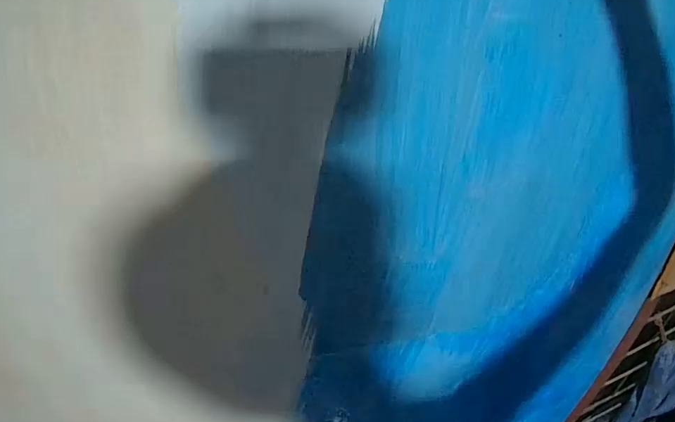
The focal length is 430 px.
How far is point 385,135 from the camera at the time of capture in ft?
1.022

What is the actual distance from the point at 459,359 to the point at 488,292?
118mm

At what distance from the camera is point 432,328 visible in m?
0.452

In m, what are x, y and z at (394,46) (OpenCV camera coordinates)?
(0.038, -0.110, 0.273)

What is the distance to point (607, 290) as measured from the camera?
1.657ft

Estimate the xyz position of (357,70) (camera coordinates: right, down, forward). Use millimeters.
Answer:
(13, -94, 279)

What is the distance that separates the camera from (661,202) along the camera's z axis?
0.429 m

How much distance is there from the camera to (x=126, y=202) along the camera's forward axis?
0.985ft

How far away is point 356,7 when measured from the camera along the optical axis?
0.836 ft

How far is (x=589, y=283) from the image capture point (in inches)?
19.08

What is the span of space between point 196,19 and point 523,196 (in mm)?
308

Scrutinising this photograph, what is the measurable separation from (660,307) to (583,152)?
0.472m

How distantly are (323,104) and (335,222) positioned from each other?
0.101 m

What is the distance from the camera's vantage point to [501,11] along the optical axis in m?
0.270

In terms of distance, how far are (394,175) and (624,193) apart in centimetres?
28.1

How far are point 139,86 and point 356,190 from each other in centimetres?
17.8

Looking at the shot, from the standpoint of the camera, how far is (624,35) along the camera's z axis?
294mm

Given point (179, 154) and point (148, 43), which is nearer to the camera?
point (148, 43)

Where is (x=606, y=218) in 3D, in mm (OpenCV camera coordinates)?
(298, 19, 418)
